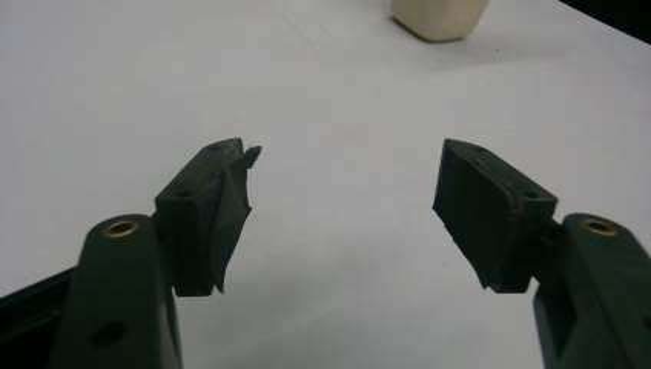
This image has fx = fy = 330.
Input: For my depth test, please say which of the spot at x=415, y=326 and the spot at x=36, y=63 is the farther object. Answer in a sentence.
Output: Comparing the spot at x=36, y=63 and the spot at x=415, y=326, the more distant object is the spot at x=36, y=63.
Input: Determine the distance from the spot at x=51, y=56 to the spot at x=574, y=252. Round it. Answer in a sentence.
Output: The distance from the spot at x=51, y=56 to the spot at x=574, y=252 is 31cm.
Input: Depth check: is the spot at x=346, y=317 in front of the spot at x=51, y=56 from the camera's point of view?
Output: Yes
Input: please estimate depth for the spot at x=501, y=88
Round it. Answer in a sentence.
Output: The camera is separated from the spot at x=501, y=88 by 32cm.
Input: Which is further off, the spot at x=574, y=252 or the spot at x=17, y=248? Answer in a sentence.
Output: When the spot at x=574, y=252 and the spot at x=17, y=248 are compared by camera distance, the farther is the spot at x=17, y=248.
